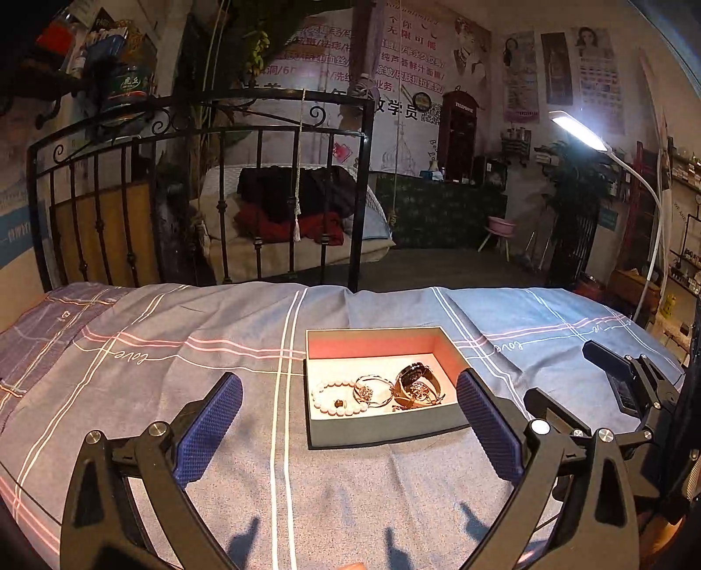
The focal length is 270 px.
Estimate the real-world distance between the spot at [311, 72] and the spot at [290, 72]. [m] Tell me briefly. Just about 0.20 m.
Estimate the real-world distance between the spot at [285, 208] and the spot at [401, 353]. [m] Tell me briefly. Just about 1.29 m.
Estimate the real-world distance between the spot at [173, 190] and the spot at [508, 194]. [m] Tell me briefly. Just about 3.67 m.
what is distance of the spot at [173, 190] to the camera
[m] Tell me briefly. Around 1.66 m.
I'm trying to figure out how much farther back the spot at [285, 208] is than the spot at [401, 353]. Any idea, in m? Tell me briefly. The spot at [285, 208] is 1.06 m farther back.
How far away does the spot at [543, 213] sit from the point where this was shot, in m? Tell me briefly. Around 2.37 m.
